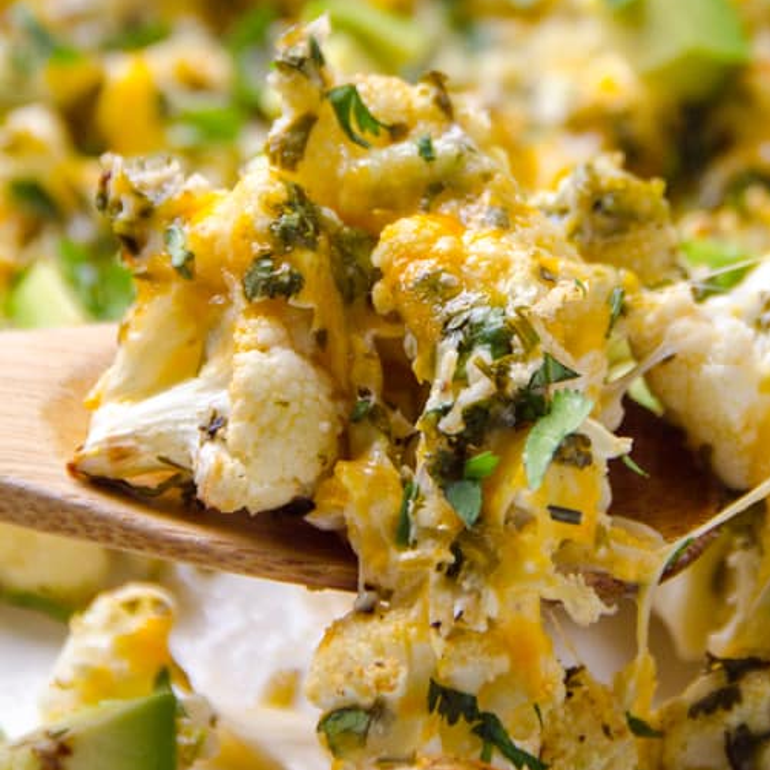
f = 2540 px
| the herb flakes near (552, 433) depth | 0.31 metres |
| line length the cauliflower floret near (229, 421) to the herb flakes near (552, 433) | 0.04 metres |
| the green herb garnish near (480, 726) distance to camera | 0.32 metres |
